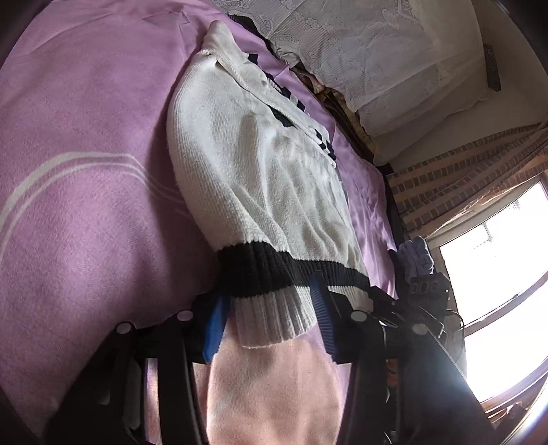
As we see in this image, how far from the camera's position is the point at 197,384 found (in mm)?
74

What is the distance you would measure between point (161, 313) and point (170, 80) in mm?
155

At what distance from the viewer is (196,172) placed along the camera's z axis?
106 millimetres

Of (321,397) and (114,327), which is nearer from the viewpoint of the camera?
(114,327)

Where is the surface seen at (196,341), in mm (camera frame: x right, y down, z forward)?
(-28, 43, 66)

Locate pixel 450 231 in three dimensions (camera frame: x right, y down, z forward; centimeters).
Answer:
(95.7, 3.5, 83.6)

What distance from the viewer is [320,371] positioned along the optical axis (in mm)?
125

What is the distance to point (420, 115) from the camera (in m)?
0.75

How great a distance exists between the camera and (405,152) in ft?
3.11

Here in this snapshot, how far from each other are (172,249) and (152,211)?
0.02 meters

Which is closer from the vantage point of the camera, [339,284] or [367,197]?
[339,284]

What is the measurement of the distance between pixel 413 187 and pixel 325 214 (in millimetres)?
871

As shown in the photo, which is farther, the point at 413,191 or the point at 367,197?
the point at 413,191

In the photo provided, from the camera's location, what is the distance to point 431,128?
2.730 feet

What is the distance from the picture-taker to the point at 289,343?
0.12 m

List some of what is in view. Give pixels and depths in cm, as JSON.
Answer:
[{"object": "sweater", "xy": [260, 178], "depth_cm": 16.5}]

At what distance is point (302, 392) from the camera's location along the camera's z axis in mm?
107

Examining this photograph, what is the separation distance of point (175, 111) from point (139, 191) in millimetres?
64
